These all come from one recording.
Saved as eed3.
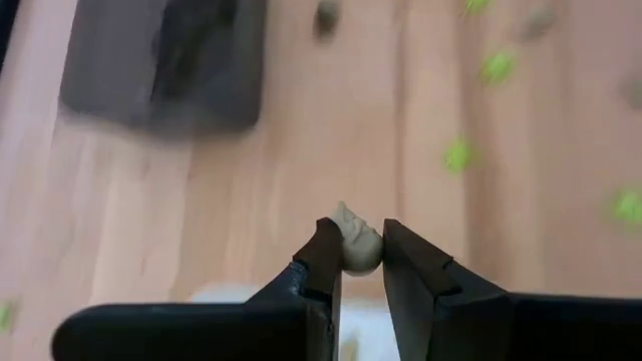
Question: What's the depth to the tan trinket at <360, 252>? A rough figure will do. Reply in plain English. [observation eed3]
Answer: I'd estimate 4 inches.

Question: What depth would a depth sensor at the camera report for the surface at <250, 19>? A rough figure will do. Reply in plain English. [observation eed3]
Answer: Roughly 11 inches.

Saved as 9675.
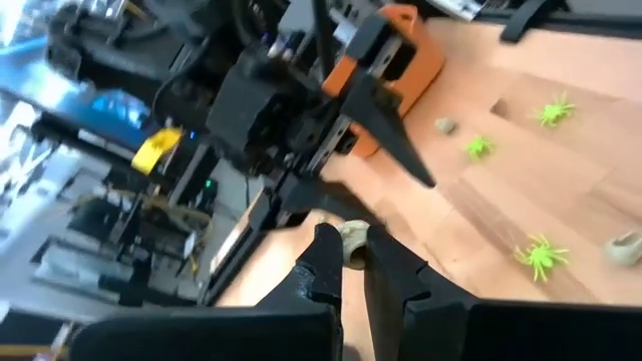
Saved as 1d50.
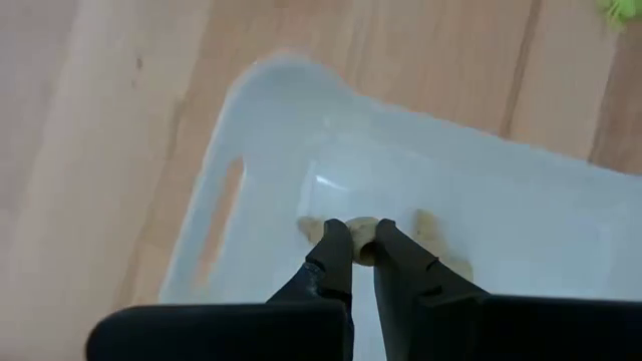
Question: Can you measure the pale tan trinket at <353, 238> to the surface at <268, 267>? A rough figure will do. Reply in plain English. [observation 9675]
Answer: Best guess: 21 inches.

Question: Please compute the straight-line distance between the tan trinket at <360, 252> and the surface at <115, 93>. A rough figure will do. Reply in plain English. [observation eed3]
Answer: approx 12 inches

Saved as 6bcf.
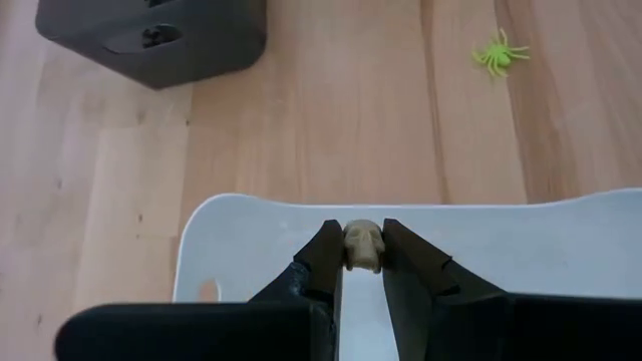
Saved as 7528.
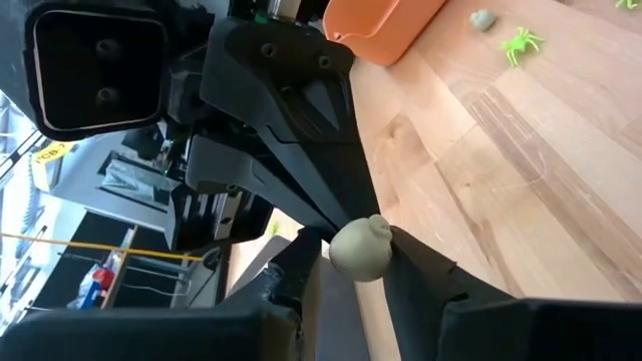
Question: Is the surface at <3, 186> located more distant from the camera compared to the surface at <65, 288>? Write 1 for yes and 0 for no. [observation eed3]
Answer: 1

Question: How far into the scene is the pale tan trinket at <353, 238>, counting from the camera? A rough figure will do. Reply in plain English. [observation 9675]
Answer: It's about 4 inches away.

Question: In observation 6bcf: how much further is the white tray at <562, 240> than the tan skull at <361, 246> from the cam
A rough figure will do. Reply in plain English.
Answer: Depth difference is 3 inches.

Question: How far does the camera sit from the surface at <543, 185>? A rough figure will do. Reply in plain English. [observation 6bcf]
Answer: Roughly 7 inches from the viewpoint.

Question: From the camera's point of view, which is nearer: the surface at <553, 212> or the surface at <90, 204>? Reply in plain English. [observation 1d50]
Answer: It looks like the surface at <553, 212> is nearer.

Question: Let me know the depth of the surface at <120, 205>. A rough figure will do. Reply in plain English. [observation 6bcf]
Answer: Depth: 10 inches.

